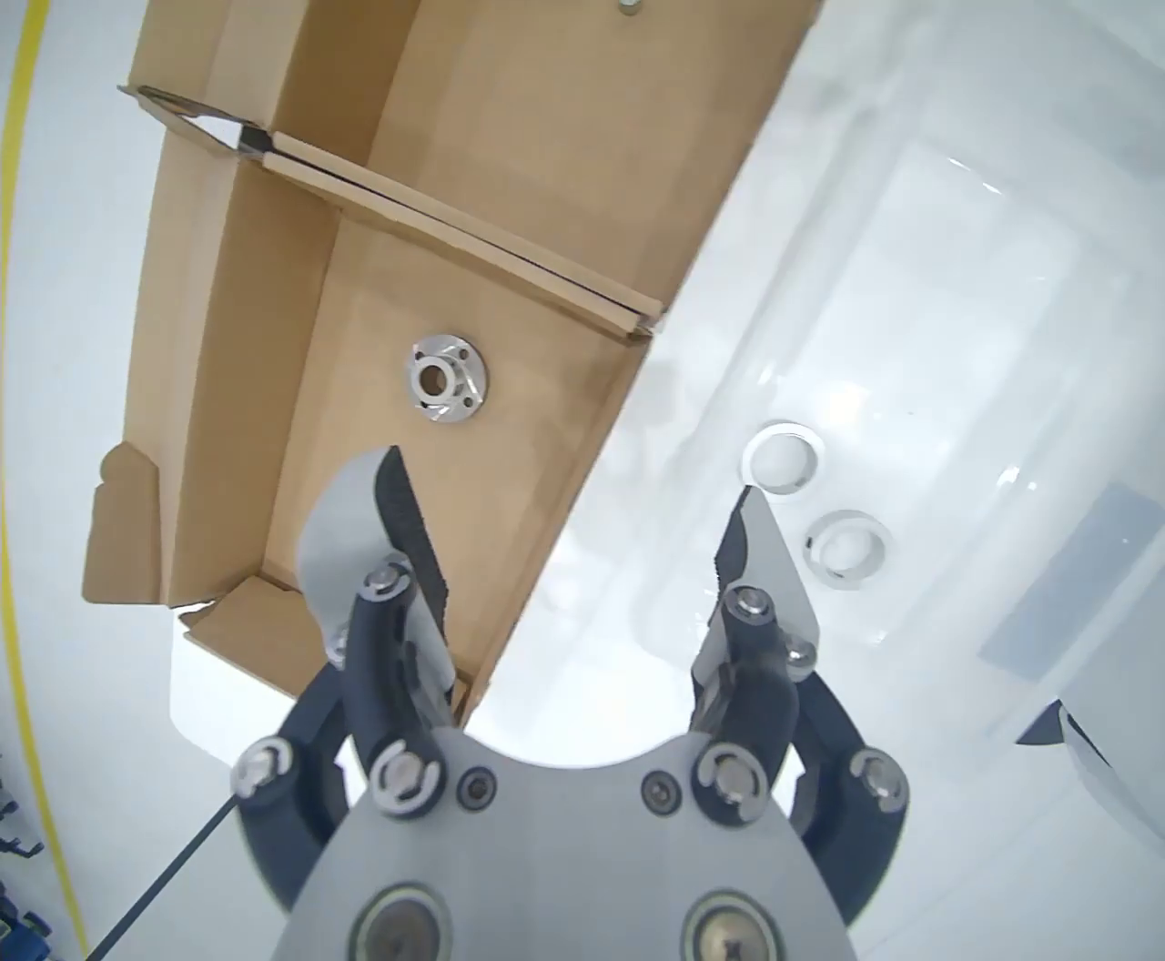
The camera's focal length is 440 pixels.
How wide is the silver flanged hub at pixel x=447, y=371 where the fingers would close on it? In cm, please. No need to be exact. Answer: 5
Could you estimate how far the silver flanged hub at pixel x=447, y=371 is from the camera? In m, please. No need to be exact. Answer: 0.26
